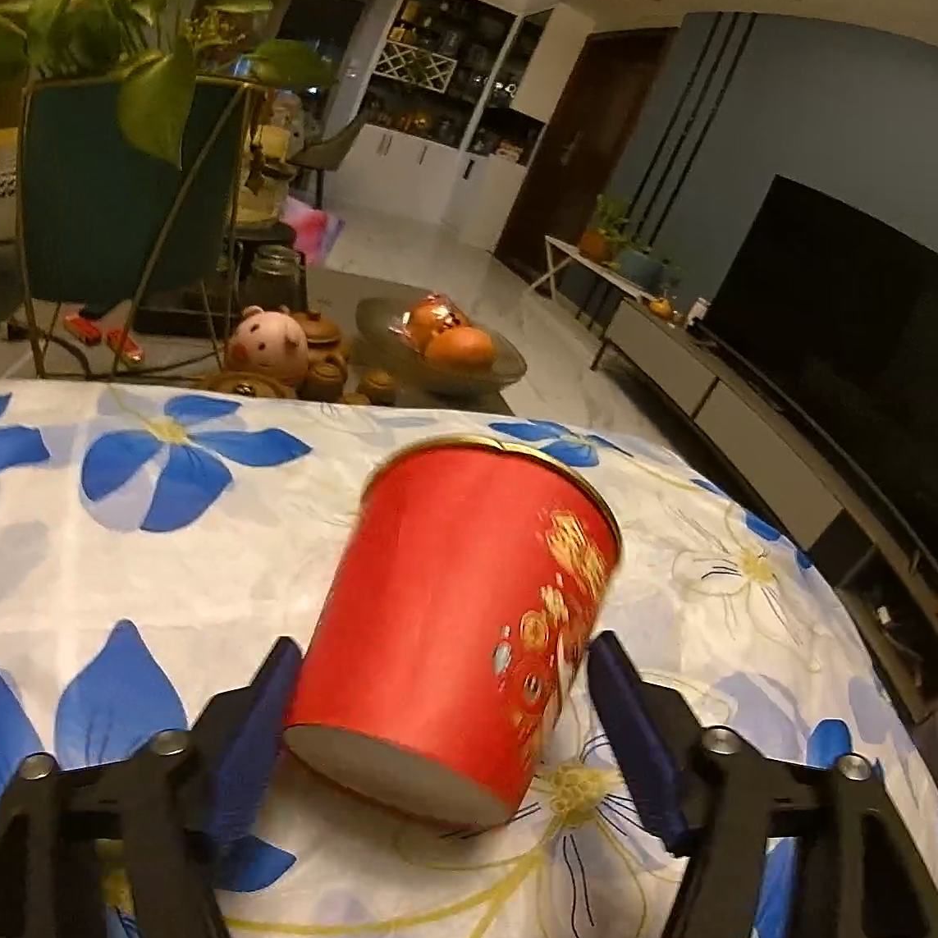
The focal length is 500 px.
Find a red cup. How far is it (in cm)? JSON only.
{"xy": [461, 620], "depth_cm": 9.4}
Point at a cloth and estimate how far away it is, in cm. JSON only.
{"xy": [43, 587], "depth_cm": 10.8}
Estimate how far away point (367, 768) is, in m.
0.090
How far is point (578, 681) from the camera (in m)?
0.145
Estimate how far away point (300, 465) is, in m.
0.189
